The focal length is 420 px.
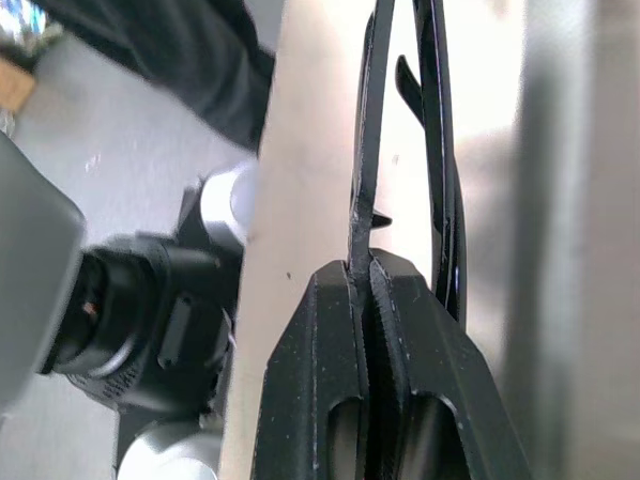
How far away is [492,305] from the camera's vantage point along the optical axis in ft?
0.39

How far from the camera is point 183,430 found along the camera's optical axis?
312 millimetres

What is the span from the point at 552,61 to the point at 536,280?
73 mm

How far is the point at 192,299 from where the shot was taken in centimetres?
31.3

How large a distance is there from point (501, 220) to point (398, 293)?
0.07m

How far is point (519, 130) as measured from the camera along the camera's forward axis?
134 mm

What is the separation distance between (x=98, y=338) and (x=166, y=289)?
0.06 meters

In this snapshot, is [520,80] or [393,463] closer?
[393,463]

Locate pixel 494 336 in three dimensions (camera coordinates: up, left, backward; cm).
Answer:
(-2.7, -4.9, -11.7)

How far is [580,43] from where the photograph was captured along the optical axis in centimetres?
13.3

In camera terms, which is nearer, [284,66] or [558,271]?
[558,271]

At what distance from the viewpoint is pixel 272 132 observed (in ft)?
0.65

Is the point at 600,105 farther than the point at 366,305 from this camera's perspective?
Yes

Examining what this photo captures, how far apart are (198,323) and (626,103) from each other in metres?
0.28

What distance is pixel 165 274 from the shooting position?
306 millimetres

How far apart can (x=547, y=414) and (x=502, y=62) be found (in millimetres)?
112

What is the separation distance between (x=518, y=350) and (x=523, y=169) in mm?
54

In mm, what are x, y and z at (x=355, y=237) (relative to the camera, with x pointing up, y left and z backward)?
(0, -7, -85)

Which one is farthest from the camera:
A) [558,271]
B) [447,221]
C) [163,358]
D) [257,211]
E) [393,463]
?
[163,358]

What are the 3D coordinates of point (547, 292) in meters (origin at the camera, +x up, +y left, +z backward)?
(-0.014, -0.061, -0.113)

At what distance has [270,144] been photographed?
0.20 metres

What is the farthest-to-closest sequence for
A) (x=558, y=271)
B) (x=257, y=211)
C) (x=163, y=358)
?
(x=163, y=358) > (x=257, y=211) > (x=558, y=271)

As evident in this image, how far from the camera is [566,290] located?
0.364 ft
